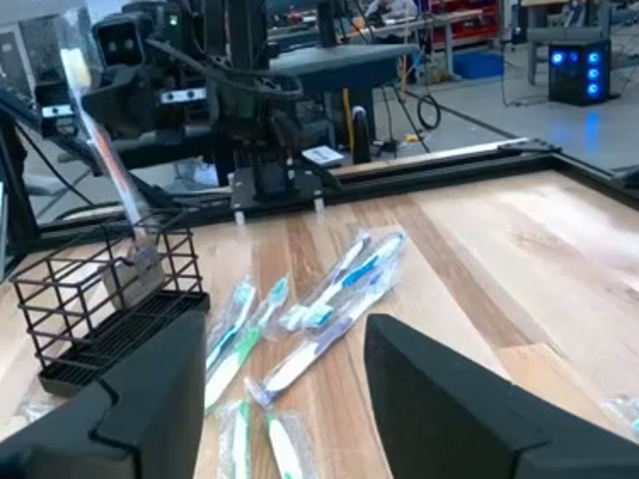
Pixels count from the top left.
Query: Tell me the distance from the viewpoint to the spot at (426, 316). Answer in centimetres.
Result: 47.0 centimetres.
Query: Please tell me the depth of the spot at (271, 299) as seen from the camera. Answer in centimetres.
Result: 50.9 centimetres.
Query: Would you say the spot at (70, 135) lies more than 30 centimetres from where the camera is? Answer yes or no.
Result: Yes.
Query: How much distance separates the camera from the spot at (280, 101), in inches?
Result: 27.6 inches.
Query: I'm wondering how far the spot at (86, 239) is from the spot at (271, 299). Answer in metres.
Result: 0.373 metres.
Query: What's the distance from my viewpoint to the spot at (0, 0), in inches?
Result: 140.0 inches.
